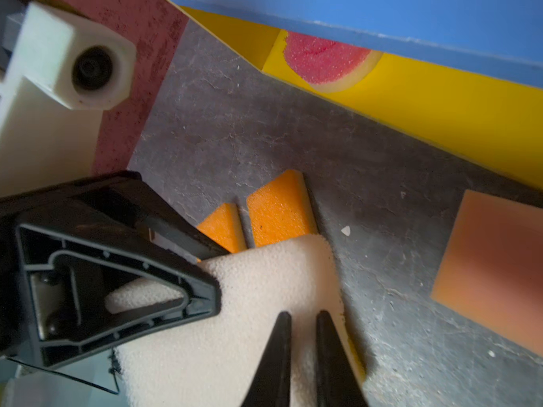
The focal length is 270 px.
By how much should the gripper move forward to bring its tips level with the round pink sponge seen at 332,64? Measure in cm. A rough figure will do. 19 centimetres
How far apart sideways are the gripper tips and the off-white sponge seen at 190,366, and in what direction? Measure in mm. left by 45 millimetres
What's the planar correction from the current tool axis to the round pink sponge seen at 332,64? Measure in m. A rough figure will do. right by 0.03 metres; up by 0.06 metres
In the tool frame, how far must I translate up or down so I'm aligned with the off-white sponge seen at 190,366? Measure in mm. down by 32 millimetres
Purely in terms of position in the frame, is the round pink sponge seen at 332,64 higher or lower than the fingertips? higher
